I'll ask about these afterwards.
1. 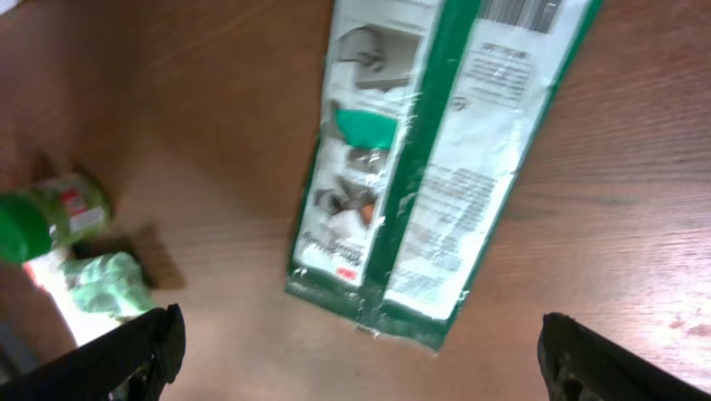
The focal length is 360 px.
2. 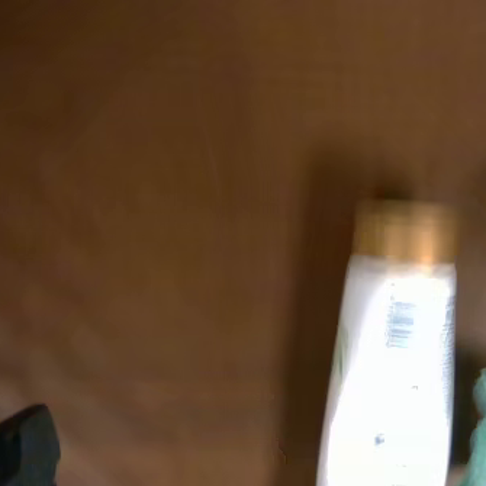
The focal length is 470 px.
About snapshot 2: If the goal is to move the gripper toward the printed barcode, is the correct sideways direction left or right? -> right
